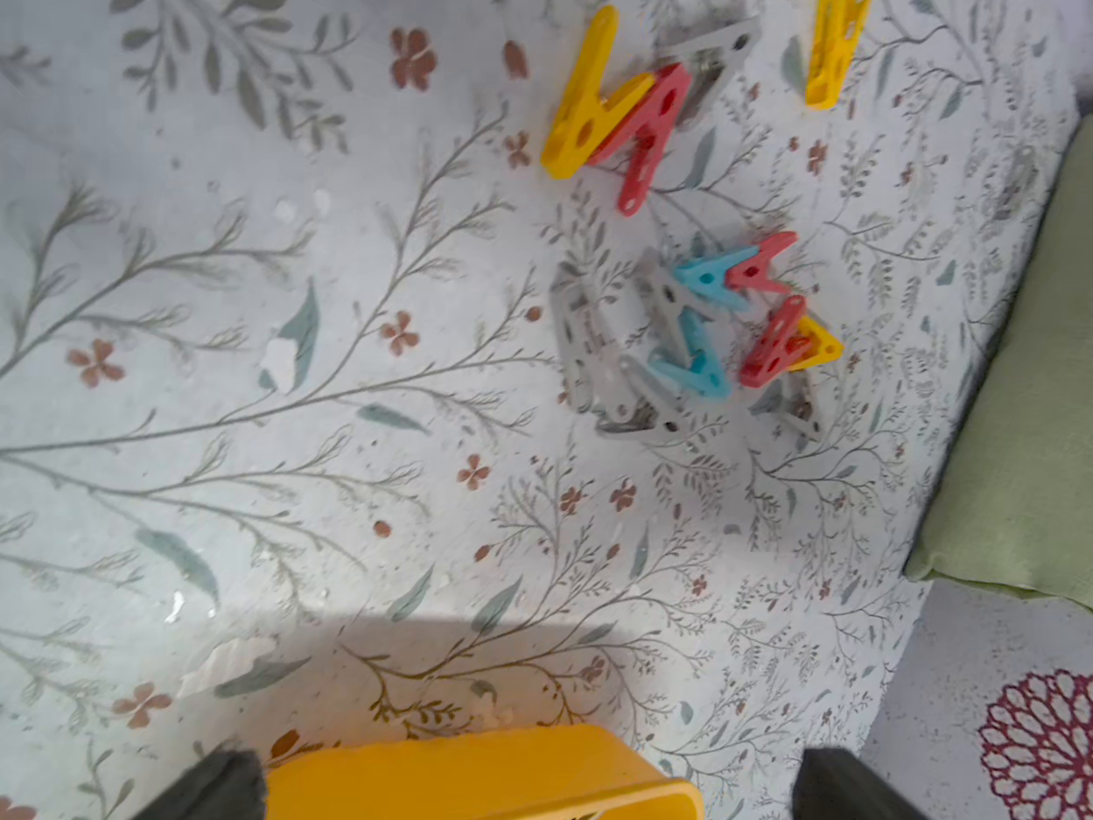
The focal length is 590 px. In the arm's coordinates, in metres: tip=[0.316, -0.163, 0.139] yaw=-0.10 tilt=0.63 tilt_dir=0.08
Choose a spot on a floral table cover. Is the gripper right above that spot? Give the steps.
Floral table cover: at (178, 480)
Spot straight below the gripper: (307, 486)
Error right in the picture ~ -0.035 m
Error up in the picture ~ 0.012 m
Picture right, in the arm's axes = (cos(yaw), sin(yaw)) = (cos(-0.10), sin(-0.10)) = (0.995, -0.100)
Picture up, in the arm's axes = (-sin(yaw), cos(yaw)) = (0.100, 0.995)
Move = error right * picture right + error up * picture up = -0.035 * (0.995, -0.100) + 0.012 * (0.100, 0.995) = (-0.034, 0.015) m
New position = tip + move = (0.316, -0.163) + (-0.034, 0.015) = (0.282, -0.148) m
Length of the move = sqrt((-0.034)**2 + 0.015**2) = 0.037 m
Lined up (within 0.02 m)? 0.037 >= 0.02, so no
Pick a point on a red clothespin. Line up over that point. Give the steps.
Red clothespin: at (651, 122)
Spot straight below the gripper: (307, 486)
Error right in the picture ~ 0.145 m
Error up in the picture ~ 0.111 m
Picture right, in the arm's axes = (cos(yaw), sin(yaw)) = (cos(-0.10), sin(-0.10)) = (0.995, -0.100)
Picture up, in the arm's axes = (-sin(yaw), cos(yaw)) = (0.100, 0.995)
Move = error right * picture right + error up * picture up = 0.145 * (0.995, -0.100) + 0.111 * (0.100, 0.995) = (0.155, 0.096) m
New position = tip + move = (0.316, -0.163) + (0.155, 0.096) = (0.471, -0.067) m
Length of the move = sqrt(0.155**2 + 0.096**2) = 0.182 m
Lined up to begin with (within 0.02 m)? 0.182 >= 0.02, so no
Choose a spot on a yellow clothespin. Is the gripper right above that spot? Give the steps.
Yellow clothespin: at (587, 115)
Spot straight below the gripper: (307, 486)
Error right in the picture ~ 0.112 m
Error up in the picture ~ 0.111 m
Picture right, in the arm's axes = (cos(yaw), sin(yaw)) = (cos(-0.10), sin(-0.10)) = (0.995, -0.100)
Picture up, in the arm's axes = (-sin(yaw), cos(yaw)) = (0.100, 0.995)
Move = error right * picture right + error up * picture up = 0.112 * (0.995, -0.100) + 0.111 * (0.100, 0.995) = (0.123, 0.099) m
New position = tip + move = (0.316, -0.163) + (0.123, 0.099) = (0.439, -0.064) m
Length of the move = sqrt(0.123**2 + 0.099**2) = 0.158 m
Lined up (within 0.02 m)? 0.158 >= 0.02, so no
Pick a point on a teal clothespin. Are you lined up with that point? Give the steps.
Teal clothespin: at (704, 272)
Spot straight below the gripper: (307, 486)
Error right in the picture ~ 0.183 m
Error up in the picture ~ 0.056 m
Picture right, in the arm's axes = (cos(yaw), sin(yaw)) = (cos(-0.10), sin(-0.10)) = (0.995, -0.100)
Picture up, in the arm's axes = (-sin(yaw), cos(yaw)) = (0.100, 0.995)
Move = error right * picture right + error up * picture up = 0.183 * (0.995, -0.100) + 0.056 * (0.100, 0.995) = (0.188, 0.037) m
New position = tip + move = (0.316, -0.163) + (0.188, 0.037) = (0.504, -0.126) m
Length of the move = sqrt(0.188**2 + 0.037**2) = 0.192 m
Lined up (within 0.02 m)? 0.192 >= 0.02, so no
